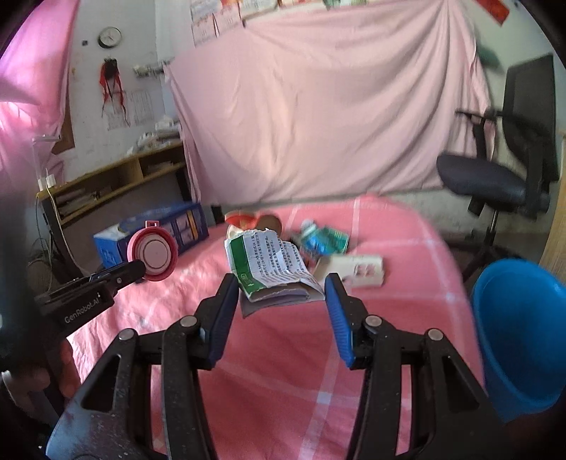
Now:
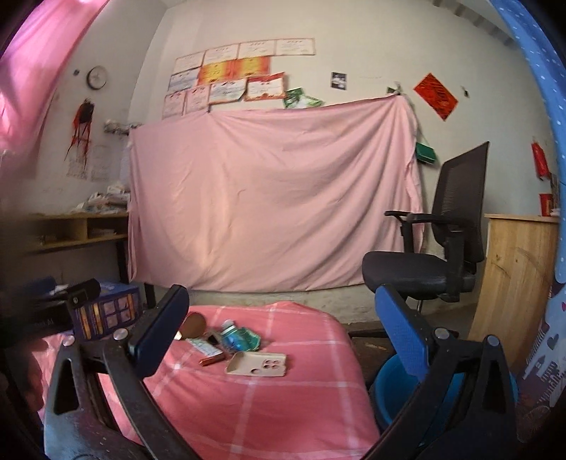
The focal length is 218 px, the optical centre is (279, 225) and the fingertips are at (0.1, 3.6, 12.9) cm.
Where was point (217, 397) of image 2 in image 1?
[301, 320]
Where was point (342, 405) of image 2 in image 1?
[453, 326]
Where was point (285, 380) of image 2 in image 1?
[384, 291]
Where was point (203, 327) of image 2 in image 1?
[278, 232]
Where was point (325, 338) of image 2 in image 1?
[422, 236]
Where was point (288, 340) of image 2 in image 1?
[380, 239]
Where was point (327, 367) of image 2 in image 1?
[430, 273]
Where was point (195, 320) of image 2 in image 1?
[269, 223]
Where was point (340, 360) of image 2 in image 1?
[442, 265]
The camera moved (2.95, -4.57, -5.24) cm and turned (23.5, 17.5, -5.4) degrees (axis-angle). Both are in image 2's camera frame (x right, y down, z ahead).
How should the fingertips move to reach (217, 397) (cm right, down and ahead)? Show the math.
In image 1: (301, 320)
Lens distortion: too large to triangulate
Estimated depth: about 17.8 cm
Right of the camera: about -6.8 cm
Down from the camera: about 19.0 cm
From the fingertips = (right, down, depth) - fingertips = (-6.8, 19.0, 17.8) - (0.1, 3.6, 12.9) = (-6.9, 15.4, 4.9) cm
If I closed now, would that point be between the fingertips? no
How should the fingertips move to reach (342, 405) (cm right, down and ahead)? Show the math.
In image 1: (453, 326)
Lens distortion: too large to triangulate
Estimated depth: about 16.4 cm
Right of the camera: about 6.7 cm
Down from the camera: about 19.0 cm
From the fingertips = (right, down, depth) - fingertips = (6.7, 19.0, 16.4) - (0.1, 3.6, 12.9) = (6.6, 15.4, 3.5) cm
If I closed now, would that point be between the fingertips? no
